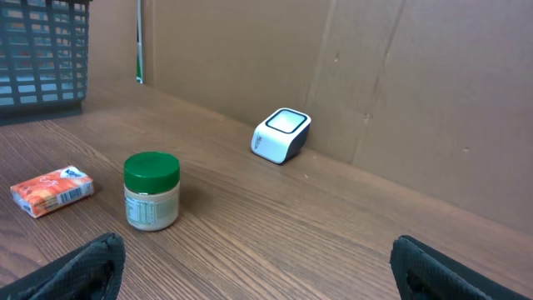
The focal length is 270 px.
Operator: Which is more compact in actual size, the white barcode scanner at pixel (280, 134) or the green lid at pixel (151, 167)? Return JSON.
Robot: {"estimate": "green lid"}
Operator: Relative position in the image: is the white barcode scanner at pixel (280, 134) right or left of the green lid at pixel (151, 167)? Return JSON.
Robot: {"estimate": "right"}
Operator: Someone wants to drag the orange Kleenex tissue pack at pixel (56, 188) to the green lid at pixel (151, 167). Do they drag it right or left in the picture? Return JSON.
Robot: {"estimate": "right"}
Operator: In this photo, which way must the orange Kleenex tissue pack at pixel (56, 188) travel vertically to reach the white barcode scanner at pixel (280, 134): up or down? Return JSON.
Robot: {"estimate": "up"}
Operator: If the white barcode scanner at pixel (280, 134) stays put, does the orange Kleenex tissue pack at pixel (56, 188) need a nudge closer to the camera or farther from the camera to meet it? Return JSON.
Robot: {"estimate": "farther"}
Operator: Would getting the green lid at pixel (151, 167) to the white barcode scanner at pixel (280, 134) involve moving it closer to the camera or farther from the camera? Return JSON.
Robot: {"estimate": "farther"}
